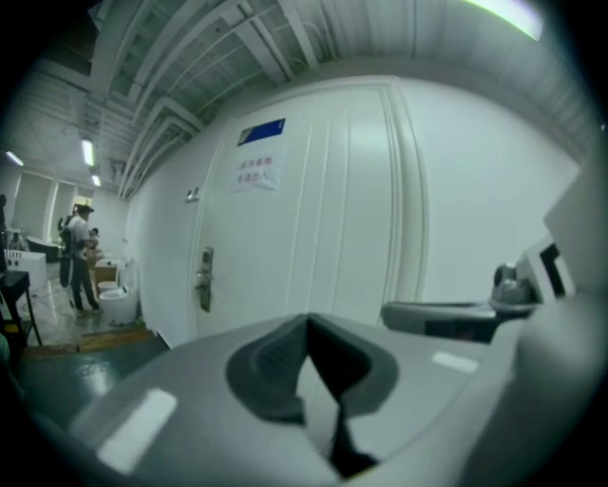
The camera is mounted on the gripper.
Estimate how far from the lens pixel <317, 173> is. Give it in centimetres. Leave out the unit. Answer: 50.5
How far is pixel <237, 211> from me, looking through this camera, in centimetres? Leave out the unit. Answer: 61.8
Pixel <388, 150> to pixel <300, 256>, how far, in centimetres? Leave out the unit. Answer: 49.8
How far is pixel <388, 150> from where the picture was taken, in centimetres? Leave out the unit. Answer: 42.5
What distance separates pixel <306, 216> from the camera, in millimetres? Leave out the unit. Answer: 502
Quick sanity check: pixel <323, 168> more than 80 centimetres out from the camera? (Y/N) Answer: N
